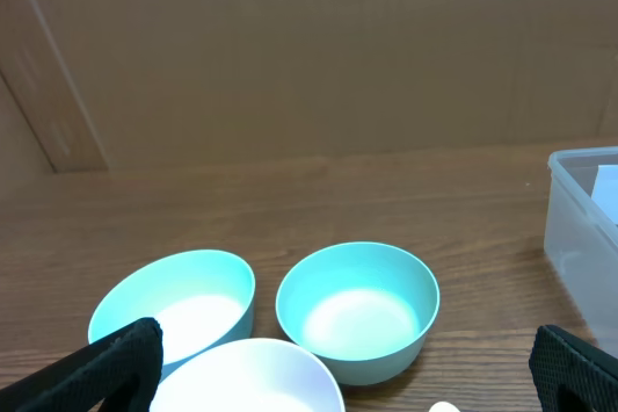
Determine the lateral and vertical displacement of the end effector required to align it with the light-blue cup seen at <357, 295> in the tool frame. right 0.6 centimetres and down 14.6 centimetres
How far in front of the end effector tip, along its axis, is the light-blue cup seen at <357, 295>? 19.2 centimetres
